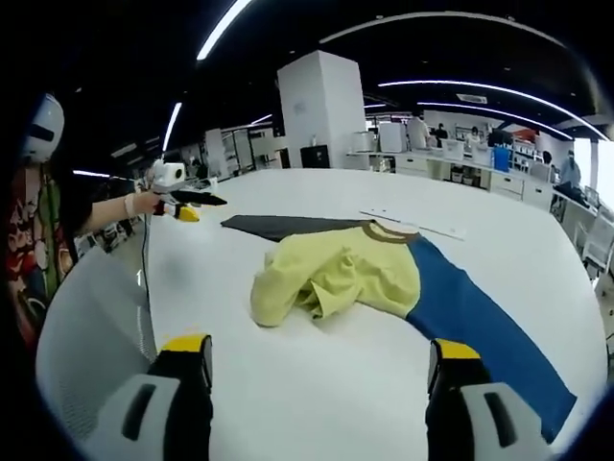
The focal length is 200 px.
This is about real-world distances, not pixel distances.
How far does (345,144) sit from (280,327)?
10.210 feet

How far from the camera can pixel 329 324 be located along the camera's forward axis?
0.816ft

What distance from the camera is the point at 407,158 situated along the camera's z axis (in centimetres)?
204.9

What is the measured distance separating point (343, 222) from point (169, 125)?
563.4 centimetres

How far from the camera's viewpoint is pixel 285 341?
0.231 m

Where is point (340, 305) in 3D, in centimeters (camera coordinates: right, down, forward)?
(2.9, 7.8, 25.4)

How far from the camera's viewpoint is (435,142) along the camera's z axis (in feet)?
15.270

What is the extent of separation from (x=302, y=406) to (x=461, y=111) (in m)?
7.600

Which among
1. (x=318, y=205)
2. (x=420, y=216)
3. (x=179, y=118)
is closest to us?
(x=420, y=216)

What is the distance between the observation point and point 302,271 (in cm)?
26.9

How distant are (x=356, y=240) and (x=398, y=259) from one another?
0.349 ft

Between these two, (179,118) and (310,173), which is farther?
(179,118)

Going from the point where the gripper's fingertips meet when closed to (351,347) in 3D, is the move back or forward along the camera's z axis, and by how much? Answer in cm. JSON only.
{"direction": "forward", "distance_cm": 8.6}

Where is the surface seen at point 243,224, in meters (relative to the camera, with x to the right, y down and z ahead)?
(-0.233, -0.067, 0.603)

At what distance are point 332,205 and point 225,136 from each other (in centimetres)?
598.4

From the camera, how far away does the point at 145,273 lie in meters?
0.413

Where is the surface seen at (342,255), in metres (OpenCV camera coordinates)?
(0.039, 0.016, 0.307)

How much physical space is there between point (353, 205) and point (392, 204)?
0.128 metres

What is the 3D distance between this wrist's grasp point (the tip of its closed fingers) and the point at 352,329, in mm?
123

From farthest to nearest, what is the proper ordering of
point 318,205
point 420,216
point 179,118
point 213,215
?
point 179,118
point 213,215
point 318,205
point 420,216

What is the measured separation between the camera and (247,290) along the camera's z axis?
0.326 metres

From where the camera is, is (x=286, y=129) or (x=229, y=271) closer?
(x=229, y=271)

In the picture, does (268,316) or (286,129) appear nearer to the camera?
(268,316)

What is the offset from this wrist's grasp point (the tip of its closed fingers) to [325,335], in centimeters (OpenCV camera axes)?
(-0.1, 5.6, 10.5)

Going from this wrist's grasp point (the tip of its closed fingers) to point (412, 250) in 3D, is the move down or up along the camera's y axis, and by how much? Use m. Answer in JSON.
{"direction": "up", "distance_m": 0.046}

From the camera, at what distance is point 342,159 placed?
2876 mm

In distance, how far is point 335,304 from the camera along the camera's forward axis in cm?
25.1
